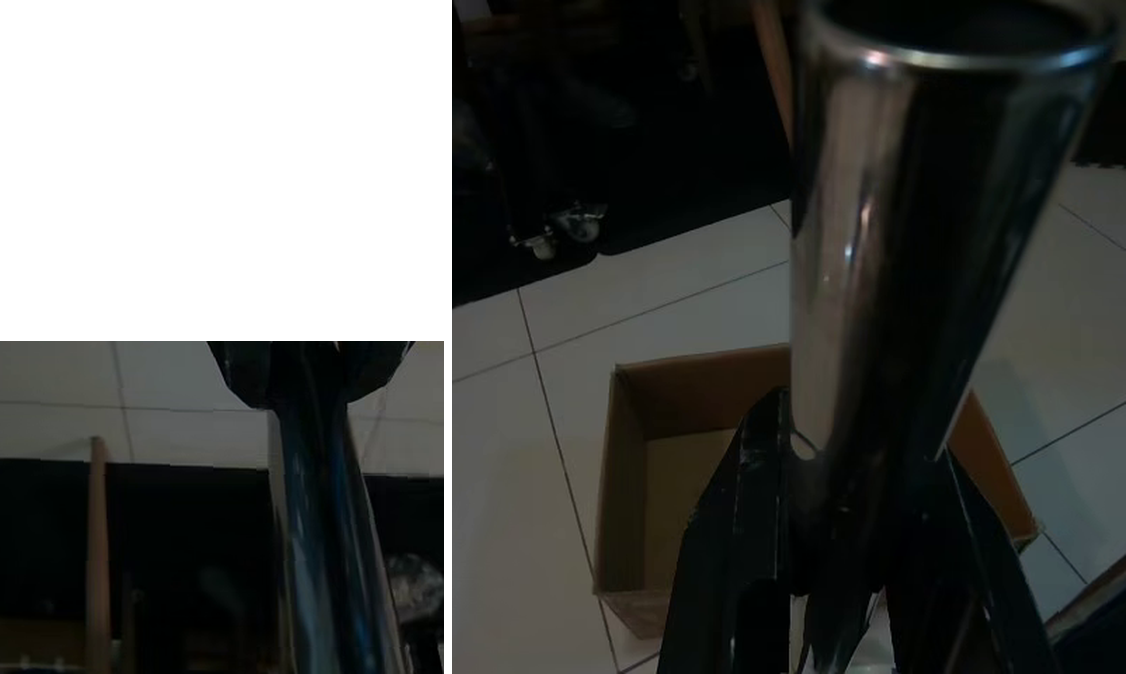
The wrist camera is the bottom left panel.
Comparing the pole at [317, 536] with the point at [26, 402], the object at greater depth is the point at [26, 402].
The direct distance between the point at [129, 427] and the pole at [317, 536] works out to 101 cm.
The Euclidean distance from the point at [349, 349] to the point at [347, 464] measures 2 cm.
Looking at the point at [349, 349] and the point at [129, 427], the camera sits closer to the point at [349, 349].
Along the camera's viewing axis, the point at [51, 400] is 100 cm out.
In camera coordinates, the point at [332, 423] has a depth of 9 cm.
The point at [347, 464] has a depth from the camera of 8 cm.
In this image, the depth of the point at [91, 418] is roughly 104 cm.
